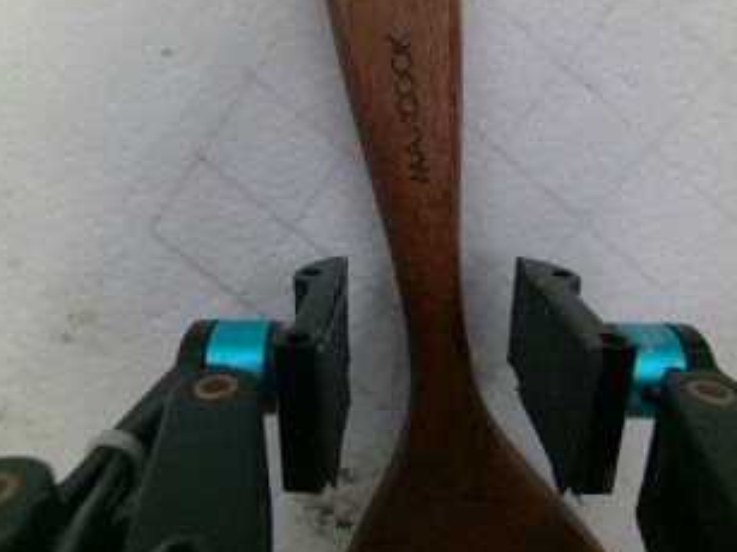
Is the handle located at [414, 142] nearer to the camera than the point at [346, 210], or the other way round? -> the handle located at [414, 142]
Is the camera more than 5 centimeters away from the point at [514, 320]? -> yep
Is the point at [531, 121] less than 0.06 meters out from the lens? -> nope
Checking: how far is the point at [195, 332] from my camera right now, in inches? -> The point at [195, 332] sits about 3.1 inches away.
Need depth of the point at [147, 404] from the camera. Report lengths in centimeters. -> It's roughly 7.2 centimeters from the lens.
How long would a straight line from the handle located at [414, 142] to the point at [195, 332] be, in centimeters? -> Close to 4.4 centimeters.
